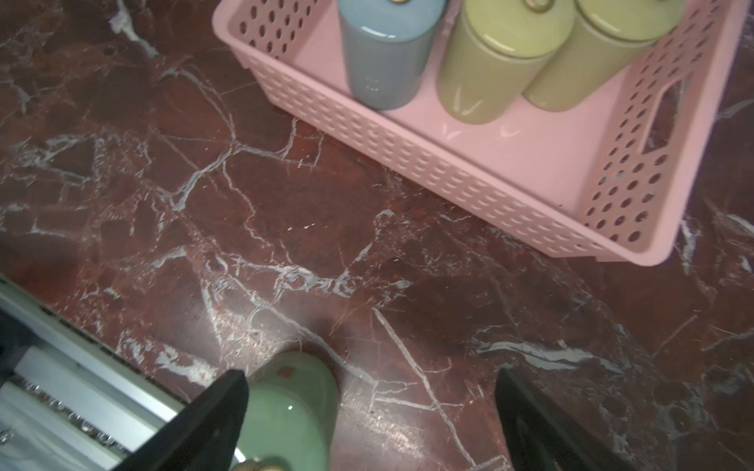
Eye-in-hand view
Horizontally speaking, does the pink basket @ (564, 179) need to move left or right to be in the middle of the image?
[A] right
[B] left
[B]
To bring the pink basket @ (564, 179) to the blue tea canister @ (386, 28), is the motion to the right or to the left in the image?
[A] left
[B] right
[A]
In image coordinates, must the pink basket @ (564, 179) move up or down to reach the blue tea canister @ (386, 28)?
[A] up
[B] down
[A]
